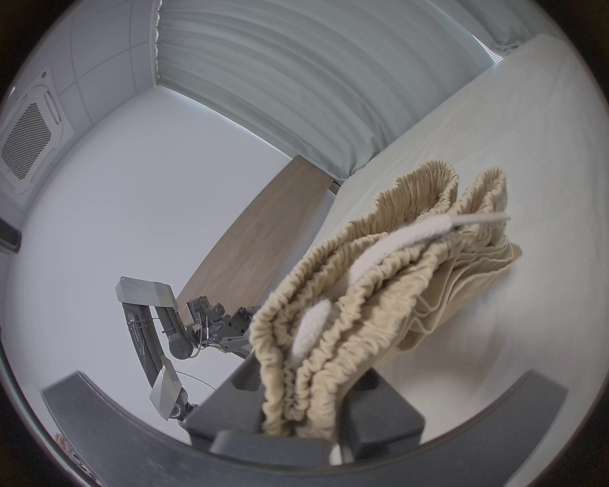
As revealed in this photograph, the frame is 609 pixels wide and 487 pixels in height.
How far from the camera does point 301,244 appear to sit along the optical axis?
3.620 ft

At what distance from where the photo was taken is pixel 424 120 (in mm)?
635

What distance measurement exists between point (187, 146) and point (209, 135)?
21.0cm

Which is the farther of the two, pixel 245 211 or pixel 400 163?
pixel 245 211

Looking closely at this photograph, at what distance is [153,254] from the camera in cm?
77.0

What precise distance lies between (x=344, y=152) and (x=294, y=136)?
43.6 centimetres

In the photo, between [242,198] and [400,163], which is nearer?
[400,163]

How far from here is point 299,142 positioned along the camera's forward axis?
124.9cm

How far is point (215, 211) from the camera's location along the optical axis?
1.003 m

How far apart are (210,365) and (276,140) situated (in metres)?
1.698

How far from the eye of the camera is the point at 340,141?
1.091 metres

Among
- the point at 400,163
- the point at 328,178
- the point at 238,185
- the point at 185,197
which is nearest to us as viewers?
the point at 400,163

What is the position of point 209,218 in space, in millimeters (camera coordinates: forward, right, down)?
(973, -612, -163)

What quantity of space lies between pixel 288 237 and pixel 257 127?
1030 mm

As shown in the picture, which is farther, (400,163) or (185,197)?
(185,197)

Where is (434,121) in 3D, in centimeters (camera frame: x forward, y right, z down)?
(52.2, 61.2, -56.9)

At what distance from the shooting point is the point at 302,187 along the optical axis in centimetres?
125.1

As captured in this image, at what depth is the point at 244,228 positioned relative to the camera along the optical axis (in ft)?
3.262

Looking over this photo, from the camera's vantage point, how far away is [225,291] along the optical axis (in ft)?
2.772

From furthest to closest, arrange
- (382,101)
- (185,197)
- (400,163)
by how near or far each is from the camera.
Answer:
(185,197) → (382,101) → (400,163)

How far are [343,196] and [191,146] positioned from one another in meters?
1.262

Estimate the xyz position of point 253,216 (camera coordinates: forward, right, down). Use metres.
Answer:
(1.042, -0.329, -0.182)

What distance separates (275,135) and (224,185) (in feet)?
2.016
